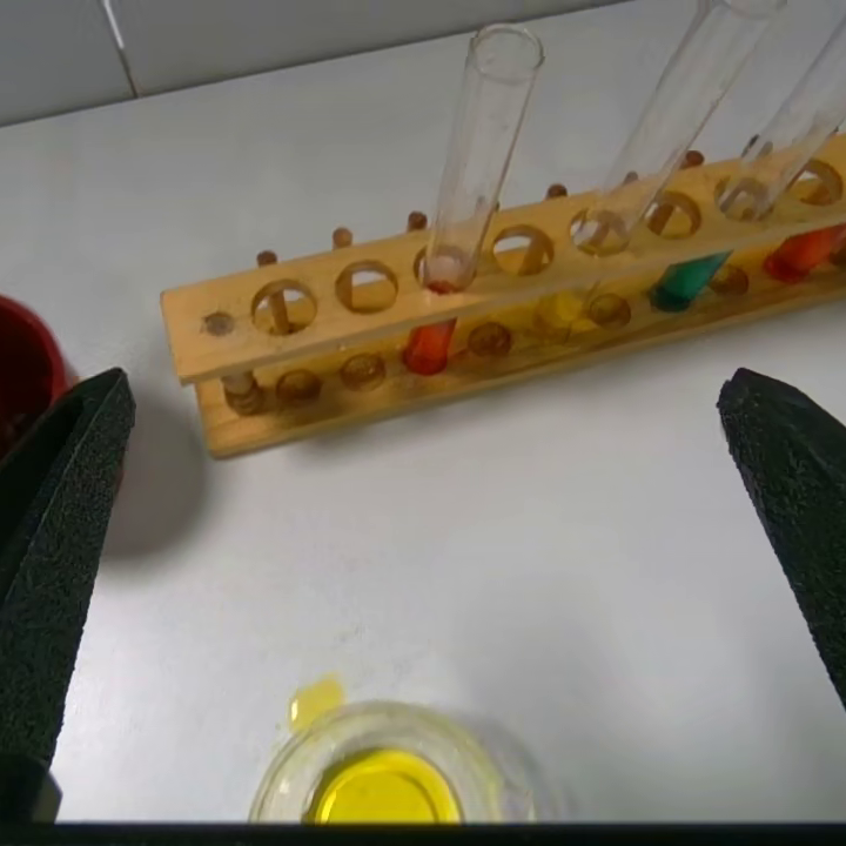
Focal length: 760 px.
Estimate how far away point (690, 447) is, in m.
0.344
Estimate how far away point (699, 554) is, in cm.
32.4
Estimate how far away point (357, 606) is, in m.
0.315
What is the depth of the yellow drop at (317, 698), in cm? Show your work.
Actual span ≈ 2.6 cm
Endpoints: (286, 719), (341, 683)
Span in the image = √((341 - 286)² + (719 - 683)²) = 66 px
Depth = focal length × actual span / span in the image = 760 × 2.6 / 66 = 29.9 cm
